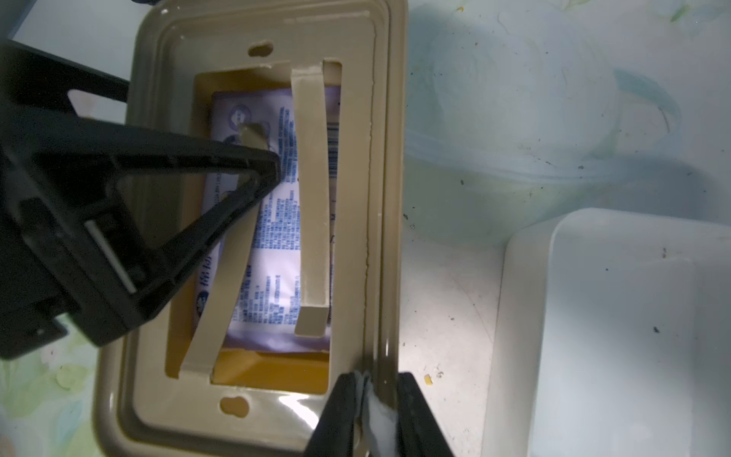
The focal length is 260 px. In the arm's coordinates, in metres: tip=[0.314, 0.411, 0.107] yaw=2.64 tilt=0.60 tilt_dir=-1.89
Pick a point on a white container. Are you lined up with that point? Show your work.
White container: at (610, 376)
Spot straight below the gripper: (370, 383)
Offset right in the picture ≈ 0.150 m
Offset up in the picture ≈ -0.025 m, ignoring height (the point only appears above the landing spot because of the viewpoint)
Picture right, in the arm's axes = (cos(yaw), sin(yaw)) = (cos(2.64), sin(2.64)) = (-0.877, 0.481)
Picture up, in the arm's axes = (-sin(yaw), cos(yaw)) = (-0.481, -0.877)
Move = offset right × picture right + offset up × picture up = 0.150 × (-0.877, 0.481) + (-0.025) × (-0.481, -0.877) = (-0.120, 0.094) m
Goal = tip + move = (0.314, 0.411) + (-0.120, 0.094) = (0.194, 0.505) m
Distance to move = √((-0.120)² + 0.094²) = 0.152 m
Lined up (within 0.02 m)? 0.152 ≥ 0.02, so no
